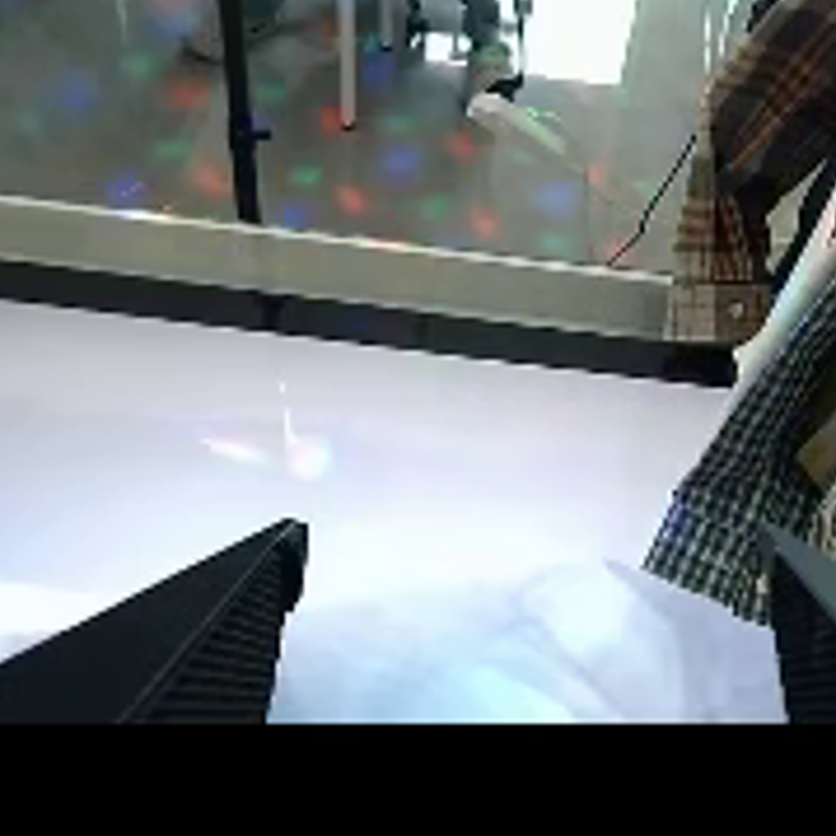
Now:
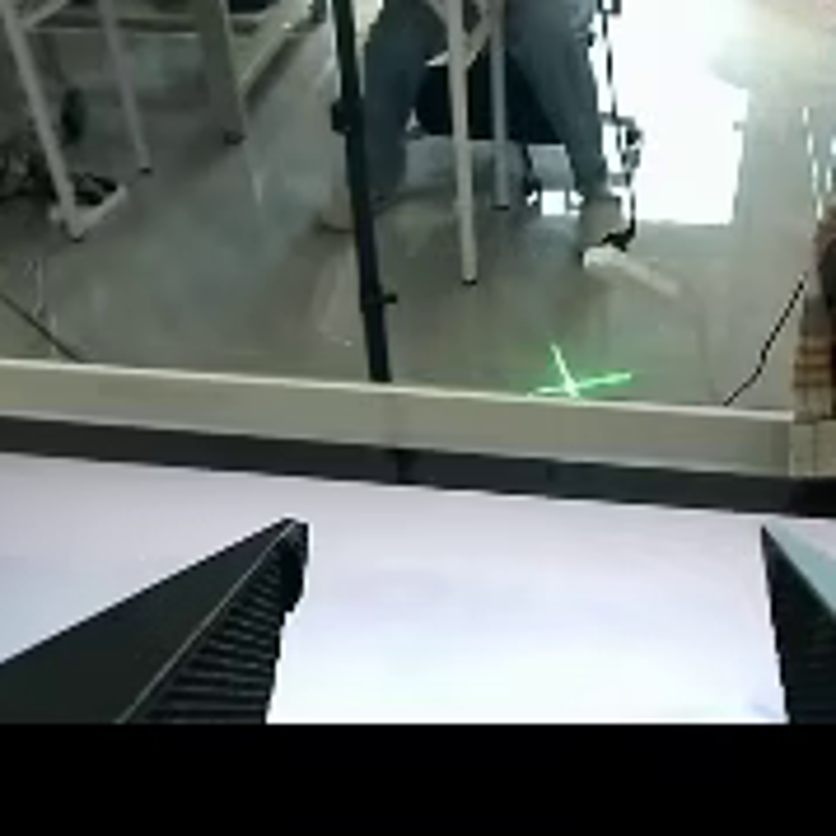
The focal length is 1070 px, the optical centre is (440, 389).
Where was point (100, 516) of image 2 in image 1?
out of view
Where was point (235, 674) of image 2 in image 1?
on the gripper
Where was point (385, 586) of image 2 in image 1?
[250, 436]
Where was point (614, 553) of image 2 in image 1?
[486, 410]
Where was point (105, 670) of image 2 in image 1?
on the gripper
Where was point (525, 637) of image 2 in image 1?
[393, 492]
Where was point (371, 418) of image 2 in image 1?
[240, 260]
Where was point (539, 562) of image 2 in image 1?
[410, 417]
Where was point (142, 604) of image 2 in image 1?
on the gripper
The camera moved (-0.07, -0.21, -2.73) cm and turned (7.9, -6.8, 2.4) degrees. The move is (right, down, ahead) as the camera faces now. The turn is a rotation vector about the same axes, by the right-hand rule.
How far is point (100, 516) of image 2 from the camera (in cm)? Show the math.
Match in image 1: out of view, so can't triangulate
Depth by eye ≈ 73.2 cm
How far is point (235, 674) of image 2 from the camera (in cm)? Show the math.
Match in image 1: it moves with the camera, so can't triangulate
Depth by eye ≈ 14.0 cm
